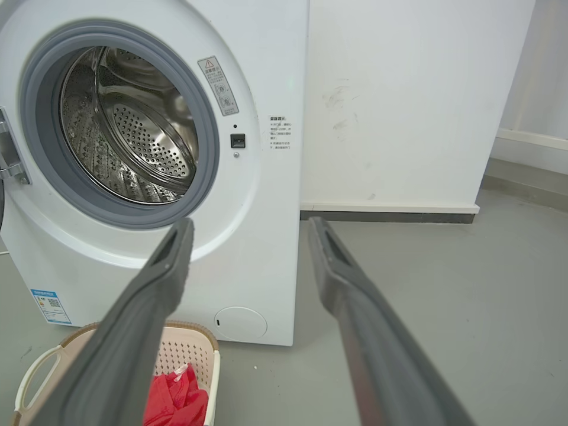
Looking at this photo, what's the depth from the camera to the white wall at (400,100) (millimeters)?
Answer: Close to 965 millimeters.
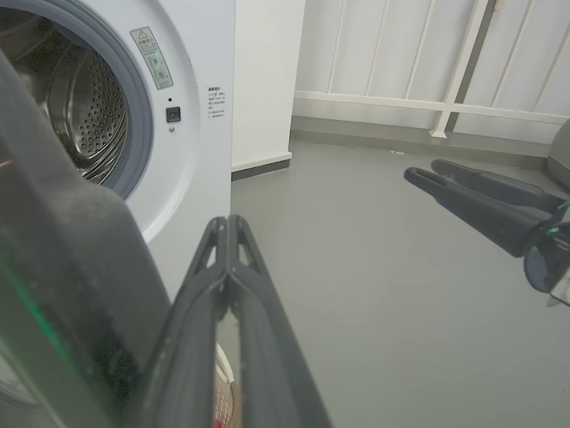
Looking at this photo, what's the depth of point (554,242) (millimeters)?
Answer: Close to 185 millimeters.
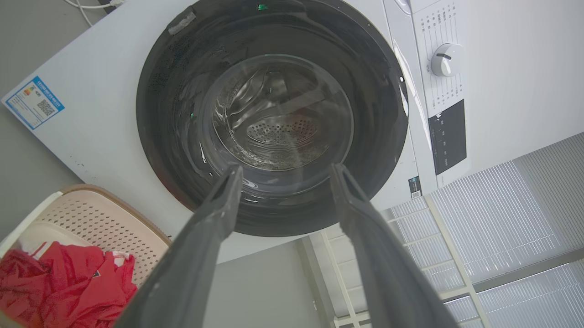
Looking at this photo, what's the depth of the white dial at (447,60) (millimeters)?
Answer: Close to 388 millimeters.
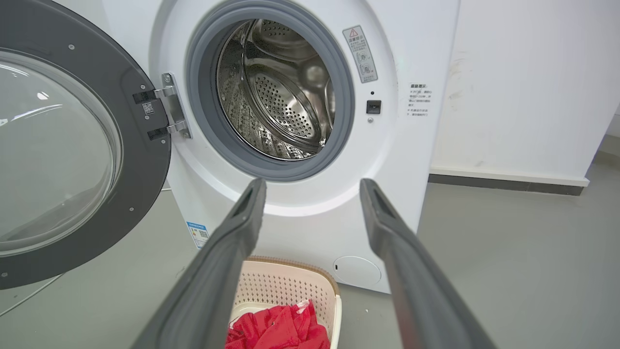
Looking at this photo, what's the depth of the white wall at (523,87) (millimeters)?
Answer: Close to 765 millimeters.
